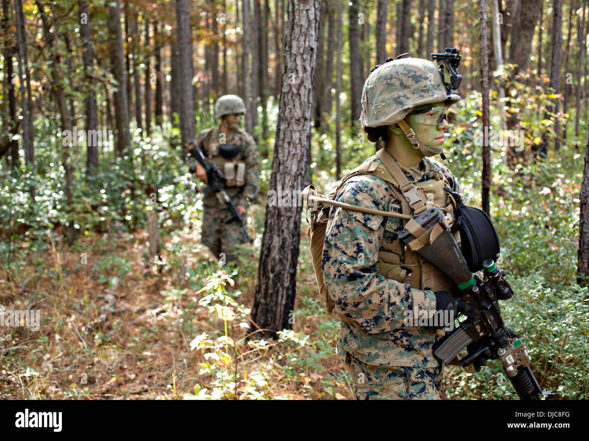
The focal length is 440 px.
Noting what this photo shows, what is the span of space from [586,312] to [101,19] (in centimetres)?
1365

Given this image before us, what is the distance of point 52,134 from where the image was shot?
13.2m

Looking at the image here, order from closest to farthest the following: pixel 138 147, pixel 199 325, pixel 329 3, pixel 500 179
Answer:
pixel 199 325 → pixel 500 179 → pixel 138 147 → pixel 329 3

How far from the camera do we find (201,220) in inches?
287

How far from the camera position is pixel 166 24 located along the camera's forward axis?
1488 centimetres

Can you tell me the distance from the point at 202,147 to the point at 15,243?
3.39 metres

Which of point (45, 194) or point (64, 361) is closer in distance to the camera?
point (64, 361)

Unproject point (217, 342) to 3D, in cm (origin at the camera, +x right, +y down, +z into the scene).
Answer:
(-61, 97, 350)

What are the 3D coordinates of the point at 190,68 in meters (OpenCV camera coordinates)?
(-2.32, -3.37, 9.83)

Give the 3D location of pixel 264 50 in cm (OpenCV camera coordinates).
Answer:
(-123, -704, 1835)

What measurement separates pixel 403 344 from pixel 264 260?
2.26 metres

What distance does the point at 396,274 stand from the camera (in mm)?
2116

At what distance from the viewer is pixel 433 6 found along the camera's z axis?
37.1ft

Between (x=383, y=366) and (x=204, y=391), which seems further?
(x=204, y=391)

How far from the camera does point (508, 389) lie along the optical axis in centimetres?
295

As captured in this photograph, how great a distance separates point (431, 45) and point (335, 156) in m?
3.85

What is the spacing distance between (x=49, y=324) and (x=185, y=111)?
6372 mm

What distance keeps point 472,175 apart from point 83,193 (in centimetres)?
685

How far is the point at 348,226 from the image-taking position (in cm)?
199

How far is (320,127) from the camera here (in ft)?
54.9

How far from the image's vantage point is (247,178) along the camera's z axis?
6126 millimetres

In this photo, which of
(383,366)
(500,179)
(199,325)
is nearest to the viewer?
(383,366)

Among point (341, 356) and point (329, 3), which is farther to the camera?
point (329, 3)
